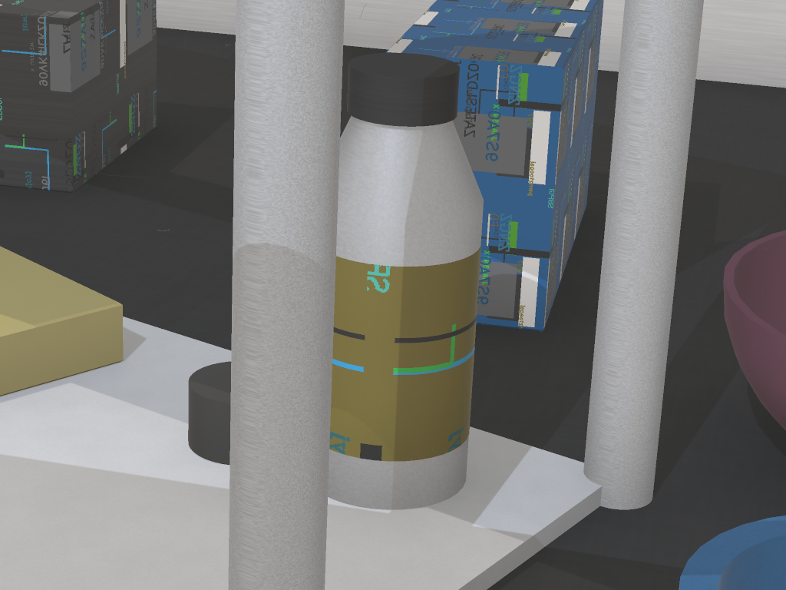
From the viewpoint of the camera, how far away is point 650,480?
527 mm

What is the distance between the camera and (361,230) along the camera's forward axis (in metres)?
0.48

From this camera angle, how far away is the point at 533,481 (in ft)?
1.73

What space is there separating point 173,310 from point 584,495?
20.4cm

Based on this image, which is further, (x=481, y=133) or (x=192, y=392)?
(x=481, y=133)

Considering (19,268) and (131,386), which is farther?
(19,268)

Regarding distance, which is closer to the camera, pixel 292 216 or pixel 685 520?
pixel 292 216

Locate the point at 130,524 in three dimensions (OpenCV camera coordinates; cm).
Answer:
(-7.1, 6.2, 49.0)

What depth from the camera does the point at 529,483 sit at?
1.720 feet

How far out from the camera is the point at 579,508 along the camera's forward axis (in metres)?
0.52

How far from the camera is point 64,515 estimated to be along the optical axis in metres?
0.49

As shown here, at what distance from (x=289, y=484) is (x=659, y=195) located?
0.17 meters

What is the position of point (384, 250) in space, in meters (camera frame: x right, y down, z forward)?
(-0.002, -0.012, 0.478)

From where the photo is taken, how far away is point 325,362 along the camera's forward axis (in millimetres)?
369

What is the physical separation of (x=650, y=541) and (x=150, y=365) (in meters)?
0.18

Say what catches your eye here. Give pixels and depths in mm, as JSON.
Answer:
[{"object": "bottle", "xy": [403, 287], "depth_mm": 482}]

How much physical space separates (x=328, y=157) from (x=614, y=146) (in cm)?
16.2

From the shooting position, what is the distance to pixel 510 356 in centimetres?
63.4
